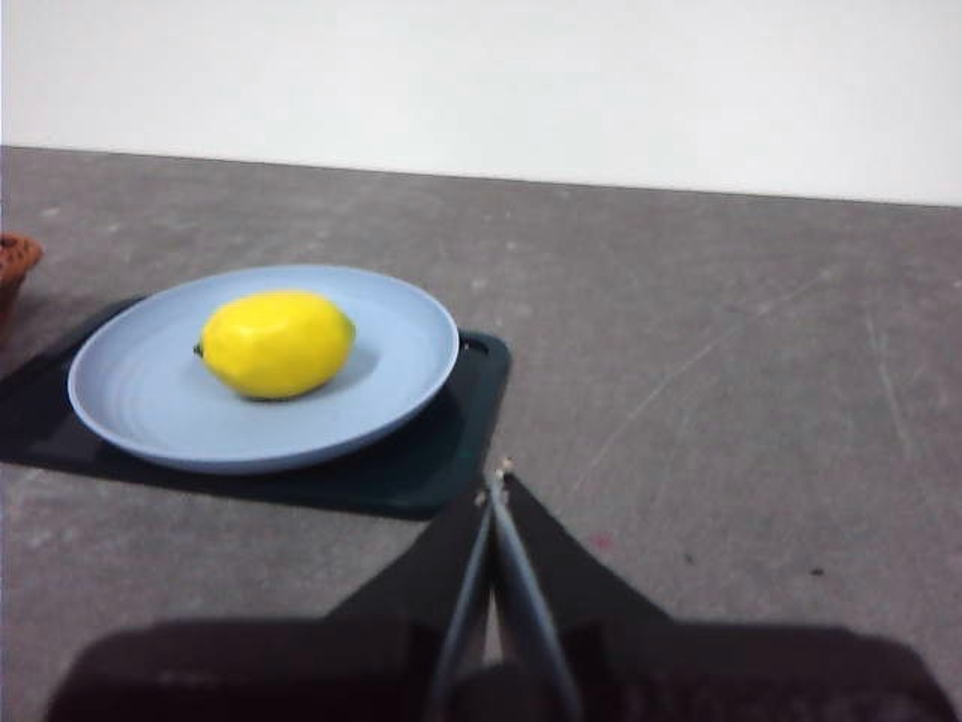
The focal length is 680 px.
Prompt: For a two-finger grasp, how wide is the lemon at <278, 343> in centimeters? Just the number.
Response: 7.5

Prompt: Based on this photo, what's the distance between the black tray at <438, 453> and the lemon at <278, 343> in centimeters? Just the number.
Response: 9.5

